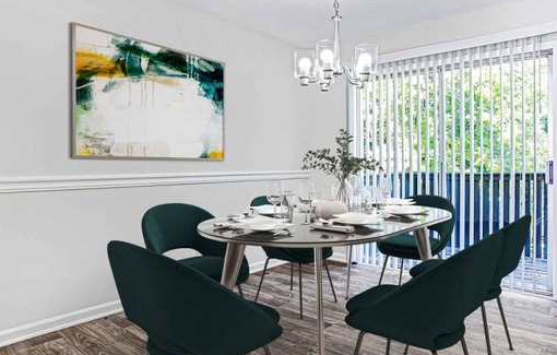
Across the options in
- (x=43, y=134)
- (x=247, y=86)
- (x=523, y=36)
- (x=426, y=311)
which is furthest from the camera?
(x=247, y=86)

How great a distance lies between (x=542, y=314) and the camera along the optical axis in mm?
2882

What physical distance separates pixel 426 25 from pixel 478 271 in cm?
297

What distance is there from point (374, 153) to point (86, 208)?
8.70ft

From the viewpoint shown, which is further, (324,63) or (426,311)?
(324,63)

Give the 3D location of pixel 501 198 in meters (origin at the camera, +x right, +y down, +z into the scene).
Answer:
(1.84, 0.17, 3.43)

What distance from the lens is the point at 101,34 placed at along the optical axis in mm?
2767

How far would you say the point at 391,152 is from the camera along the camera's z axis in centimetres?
400

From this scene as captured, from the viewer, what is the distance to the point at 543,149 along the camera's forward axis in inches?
129

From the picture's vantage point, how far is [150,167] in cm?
313

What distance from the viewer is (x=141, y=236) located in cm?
308

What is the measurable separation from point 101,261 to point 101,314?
1.16ft

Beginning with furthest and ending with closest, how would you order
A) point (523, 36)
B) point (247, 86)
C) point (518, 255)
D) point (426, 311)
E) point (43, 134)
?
1. point (247, 86)
2. point (523, 36)
3. point (43, 134)
4. point (518, 255)
5. point (426, 311)

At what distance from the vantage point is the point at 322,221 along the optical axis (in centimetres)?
204

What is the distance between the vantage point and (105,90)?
9.19 feet

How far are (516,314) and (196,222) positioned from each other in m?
2.26

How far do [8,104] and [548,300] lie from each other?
390 centimetres

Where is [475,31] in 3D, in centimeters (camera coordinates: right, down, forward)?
(166, -123, 349)

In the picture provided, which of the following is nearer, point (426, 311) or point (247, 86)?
point (426, 311)

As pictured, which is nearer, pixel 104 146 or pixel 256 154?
pixel 104 146

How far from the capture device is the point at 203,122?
346 cm

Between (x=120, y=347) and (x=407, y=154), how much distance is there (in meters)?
2.86

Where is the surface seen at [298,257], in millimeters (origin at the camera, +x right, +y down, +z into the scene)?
(136, 534, 2807)
